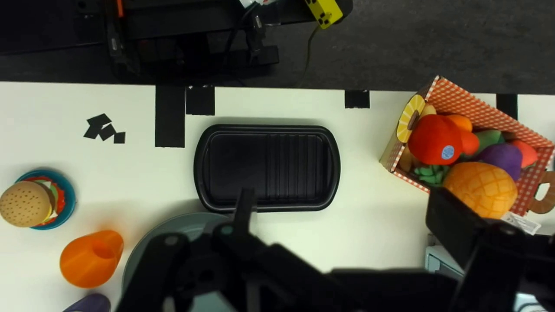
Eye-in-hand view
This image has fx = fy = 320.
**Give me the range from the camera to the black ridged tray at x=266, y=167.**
57.1 centimeters.

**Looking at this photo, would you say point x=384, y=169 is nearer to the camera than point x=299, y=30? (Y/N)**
Y.

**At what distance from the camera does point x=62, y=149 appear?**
53.1 centimeters.

